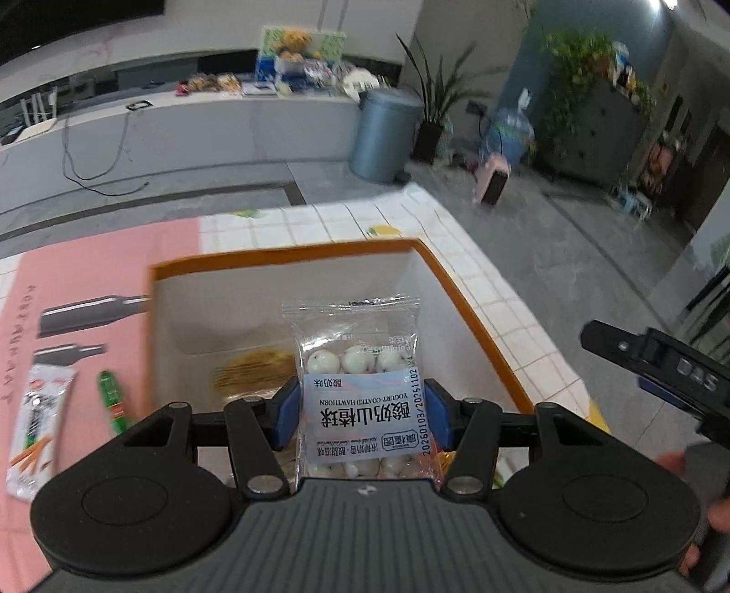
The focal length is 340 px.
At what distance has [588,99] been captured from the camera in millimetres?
1615

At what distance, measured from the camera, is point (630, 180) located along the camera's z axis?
2772mm

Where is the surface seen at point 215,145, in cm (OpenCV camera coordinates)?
(-61.3, -64.1, 116.6)

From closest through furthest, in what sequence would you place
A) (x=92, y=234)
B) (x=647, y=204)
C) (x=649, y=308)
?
(x=92, y=234) → (x=649, y=308) → (x=647, y=204)

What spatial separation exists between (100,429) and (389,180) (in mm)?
1403

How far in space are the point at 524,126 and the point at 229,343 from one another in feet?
6.932

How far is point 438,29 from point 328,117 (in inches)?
32.51

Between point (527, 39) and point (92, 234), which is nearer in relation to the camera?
point (92, 234)

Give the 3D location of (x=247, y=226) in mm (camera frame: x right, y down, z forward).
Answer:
(-151, -99, 406)

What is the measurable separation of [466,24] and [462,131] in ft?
2.361

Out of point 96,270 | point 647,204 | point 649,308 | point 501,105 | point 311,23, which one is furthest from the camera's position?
point 647,204

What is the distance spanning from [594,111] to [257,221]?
2.499 metres

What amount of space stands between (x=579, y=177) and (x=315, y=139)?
7.288 ft

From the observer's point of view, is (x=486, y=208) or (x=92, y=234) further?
(x=486, y=208)

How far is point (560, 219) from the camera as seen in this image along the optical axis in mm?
1689

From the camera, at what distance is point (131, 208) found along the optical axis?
3.209ft

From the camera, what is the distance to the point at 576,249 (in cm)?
148.9

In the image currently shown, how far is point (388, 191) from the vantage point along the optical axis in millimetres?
1367

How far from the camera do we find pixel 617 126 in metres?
1.868

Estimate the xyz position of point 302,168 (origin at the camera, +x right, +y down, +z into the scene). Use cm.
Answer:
(-27.6, -58.0, 135.2)

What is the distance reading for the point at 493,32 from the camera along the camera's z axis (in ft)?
4.481

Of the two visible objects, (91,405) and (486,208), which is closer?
(91,405)

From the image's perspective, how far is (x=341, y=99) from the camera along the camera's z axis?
125.2cm
